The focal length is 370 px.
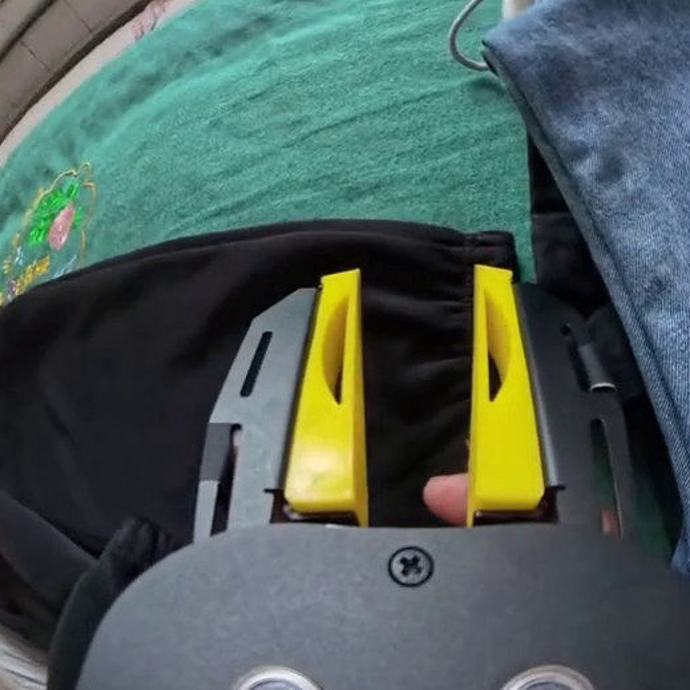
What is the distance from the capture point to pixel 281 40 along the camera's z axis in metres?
0.391

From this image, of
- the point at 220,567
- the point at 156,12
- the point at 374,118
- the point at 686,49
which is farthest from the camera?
the point at 156,12

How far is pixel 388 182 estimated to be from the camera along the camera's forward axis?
282 millimetres

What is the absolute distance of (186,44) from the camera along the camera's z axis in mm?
466

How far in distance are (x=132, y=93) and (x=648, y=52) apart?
71.2 cm

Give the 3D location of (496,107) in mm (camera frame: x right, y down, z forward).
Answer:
(124, -203, 259)

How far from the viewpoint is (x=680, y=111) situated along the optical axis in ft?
0.398

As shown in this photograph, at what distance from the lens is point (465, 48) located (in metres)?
0.279

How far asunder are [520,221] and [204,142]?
0.354m

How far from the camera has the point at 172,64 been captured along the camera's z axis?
0.472m

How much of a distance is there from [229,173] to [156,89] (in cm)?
31.7

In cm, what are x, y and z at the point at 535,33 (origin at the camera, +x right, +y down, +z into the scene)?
(10.2, -17.8, 14.6)

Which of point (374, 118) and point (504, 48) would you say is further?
point (374, 118)

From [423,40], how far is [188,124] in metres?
0.301

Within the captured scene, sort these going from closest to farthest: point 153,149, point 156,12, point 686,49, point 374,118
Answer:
point 686,49 < point 374,118 < point 153,149 < point 156,12

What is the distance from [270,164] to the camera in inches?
13.11

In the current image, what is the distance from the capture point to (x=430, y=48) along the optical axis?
11.64 inches

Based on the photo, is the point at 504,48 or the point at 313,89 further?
the point at 313,89

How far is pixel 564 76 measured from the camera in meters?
0.146

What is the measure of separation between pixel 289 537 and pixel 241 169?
36.5 cm

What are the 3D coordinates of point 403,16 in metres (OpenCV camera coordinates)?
(0.049, -0.372, 0.319)

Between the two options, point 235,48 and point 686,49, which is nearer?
point 686,49

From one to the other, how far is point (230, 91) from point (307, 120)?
15.2cm
